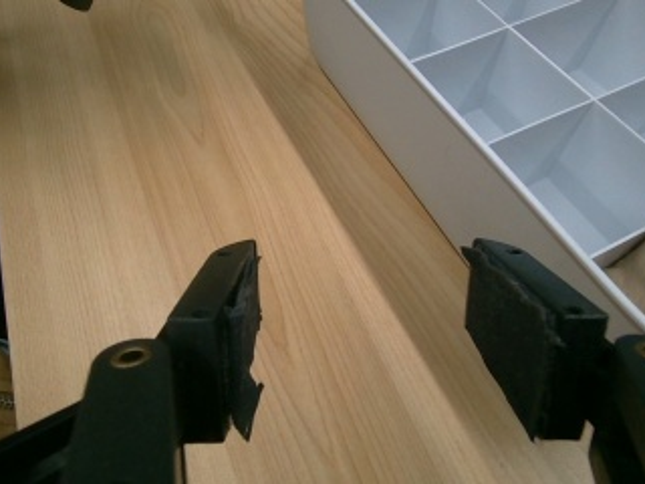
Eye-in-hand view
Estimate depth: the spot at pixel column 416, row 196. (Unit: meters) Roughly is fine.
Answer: 0.24 m
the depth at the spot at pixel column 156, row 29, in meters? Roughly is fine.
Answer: 0.34 m
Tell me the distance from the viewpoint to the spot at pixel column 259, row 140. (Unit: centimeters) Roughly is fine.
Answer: 27 cm
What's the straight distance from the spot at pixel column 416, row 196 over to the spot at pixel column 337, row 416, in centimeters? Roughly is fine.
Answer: 12 cm
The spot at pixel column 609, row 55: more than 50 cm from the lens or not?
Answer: no
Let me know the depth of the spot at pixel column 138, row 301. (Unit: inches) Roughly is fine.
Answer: 9 in
